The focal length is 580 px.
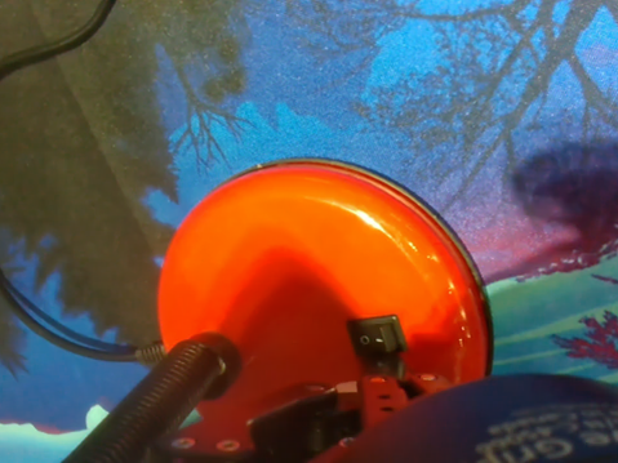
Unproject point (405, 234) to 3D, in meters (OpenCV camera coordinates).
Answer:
(0.034, 0.001, 0.207)

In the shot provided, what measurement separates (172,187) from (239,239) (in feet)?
0.174

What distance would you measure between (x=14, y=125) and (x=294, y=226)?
16.2 centimetres

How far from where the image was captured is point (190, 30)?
0.236 meters

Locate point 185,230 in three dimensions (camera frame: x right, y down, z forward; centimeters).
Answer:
(-5.1, -0.1, 23.9)

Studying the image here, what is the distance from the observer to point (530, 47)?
0.195 meters

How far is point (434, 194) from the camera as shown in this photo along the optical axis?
0.722ft

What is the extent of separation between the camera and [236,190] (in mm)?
226

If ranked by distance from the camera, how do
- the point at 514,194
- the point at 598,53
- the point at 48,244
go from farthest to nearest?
1. the point at 48,244
2. the point at 514,194
3. the point at 598,53

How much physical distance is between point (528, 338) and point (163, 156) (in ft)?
0.552

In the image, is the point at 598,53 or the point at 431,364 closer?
the point at 598,53

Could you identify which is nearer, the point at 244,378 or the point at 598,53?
the point at 598,53

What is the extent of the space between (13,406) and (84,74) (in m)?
0.214

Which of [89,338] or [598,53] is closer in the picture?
[598,53]

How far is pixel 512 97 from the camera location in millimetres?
201

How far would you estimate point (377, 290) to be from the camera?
0.696 feet

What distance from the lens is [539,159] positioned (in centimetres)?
20.3

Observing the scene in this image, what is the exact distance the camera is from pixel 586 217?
8.00 inches

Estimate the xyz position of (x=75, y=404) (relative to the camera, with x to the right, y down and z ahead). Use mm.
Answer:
(-133, 98, 328)

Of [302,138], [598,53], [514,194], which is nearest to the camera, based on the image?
[598,53]

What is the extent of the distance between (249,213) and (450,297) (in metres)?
0.080

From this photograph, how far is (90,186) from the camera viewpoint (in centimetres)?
27.7
